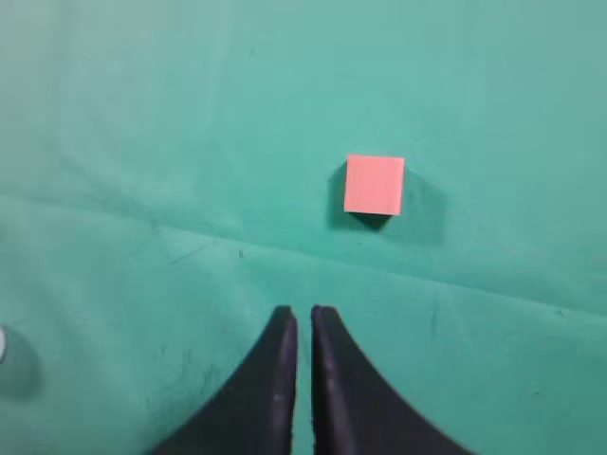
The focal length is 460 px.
- Give me the width of the cube, please.
- Roughly 3.1cm.
- From where this photo was taken, how far away is the cube?
- Estimated at 25.9cm.
